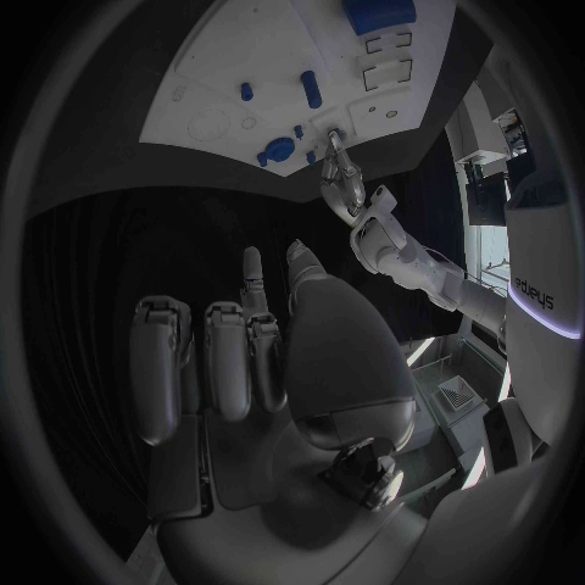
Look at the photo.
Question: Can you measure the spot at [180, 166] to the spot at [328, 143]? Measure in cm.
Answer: 30.2 cm

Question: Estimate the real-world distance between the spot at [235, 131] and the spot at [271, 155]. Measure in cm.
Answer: 9.4 cm

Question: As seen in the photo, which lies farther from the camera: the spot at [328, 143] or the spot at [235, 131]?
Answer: the spot at [328, 143]

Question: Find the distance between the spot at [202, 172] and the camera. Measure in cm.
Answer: 28.5 cm

